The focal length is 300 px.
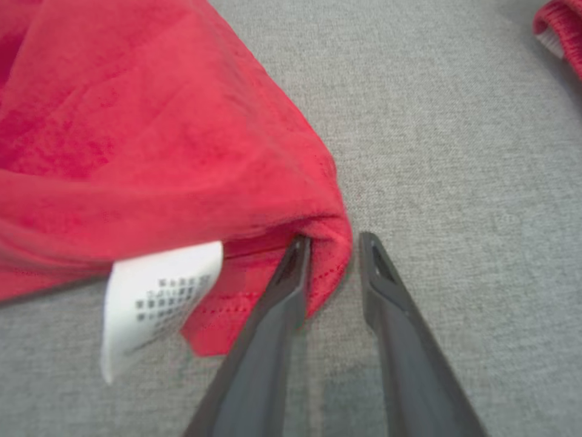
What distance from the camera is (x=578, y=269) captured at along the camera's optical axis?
0.304 ft

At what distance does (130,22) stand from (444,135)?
12.9cm

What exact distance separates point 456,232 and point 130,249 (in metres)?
0.103

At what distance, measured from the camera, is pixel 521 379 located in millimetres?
83

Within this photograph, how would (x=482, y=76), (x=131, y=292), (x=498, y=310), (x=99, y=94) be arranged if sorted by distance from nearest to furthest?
(x=131, y=292)
(x=498, y=310)
(x=99, y=94)
(x=482, y=76)

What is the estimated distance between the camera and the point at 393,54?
0.486ft

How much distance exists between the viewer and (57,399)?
9.4 cm

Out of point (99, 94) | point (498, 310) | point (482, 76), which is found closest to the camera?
point (498, 310)

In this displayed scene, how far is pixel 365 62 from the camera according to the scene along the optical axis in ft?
0.481

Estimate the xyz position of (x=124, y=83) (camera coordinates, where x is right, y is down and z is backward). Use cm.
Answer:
(-5.9, -4.8, -11.1)

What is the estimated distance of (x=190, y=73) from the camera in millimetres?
101

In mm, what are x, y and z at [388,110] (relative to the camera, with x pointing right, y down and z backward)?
(44, -49, -131)

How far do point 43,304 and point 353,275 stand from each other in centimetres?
10.5

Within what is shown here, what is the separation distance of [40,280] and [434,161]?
14.5cm

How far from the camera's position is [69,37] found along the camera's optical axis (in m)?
0.111

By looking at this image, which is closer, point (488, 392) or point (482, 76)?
point (488, 392)

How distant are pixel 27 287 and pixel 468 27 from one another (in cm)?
23.3

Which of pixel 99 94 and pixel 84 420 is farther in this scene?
pixel 99 94

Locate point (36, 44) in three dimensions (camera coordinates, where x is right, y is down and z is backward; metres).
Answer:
(-0.090, -0.061, -0.110)

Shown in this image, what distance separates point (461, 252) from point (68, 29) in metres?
0.161

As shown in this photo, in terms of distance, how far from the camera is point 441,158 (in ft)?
0.383

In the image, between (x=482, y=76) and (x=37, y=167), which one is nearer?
(x=37, y=167)

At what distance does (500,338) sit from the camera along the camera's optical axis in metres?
0.087
